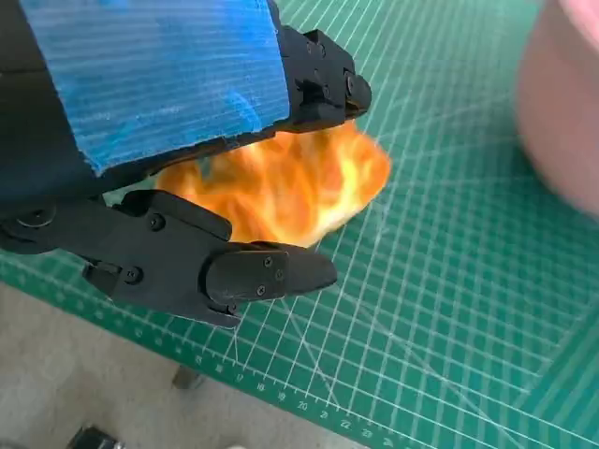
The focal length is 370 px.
The camera's distance to the surface at (372, 237) comes out to 7.8 inches.
From the camera's viewpoint, the farther of the surface at (59, 268) and the surface at (504, 93) is the surface at (504, 93).
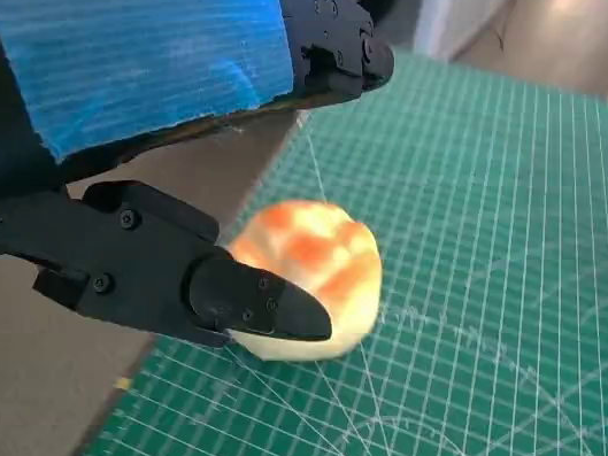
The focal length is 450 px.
The camera's distance to the surface at (555, 409) comes out to 7.9 inches.
From the camera's viewpoint, the farther of the surface at (470, 395) and the surface at (594, 300) is the surface at (594, 300).
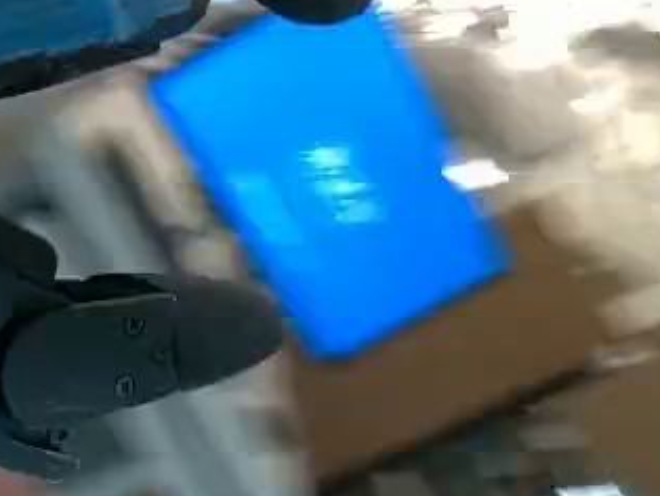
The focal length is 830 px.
The camera's distance to the surface at (328, 261) comes out to 55.6 inches.
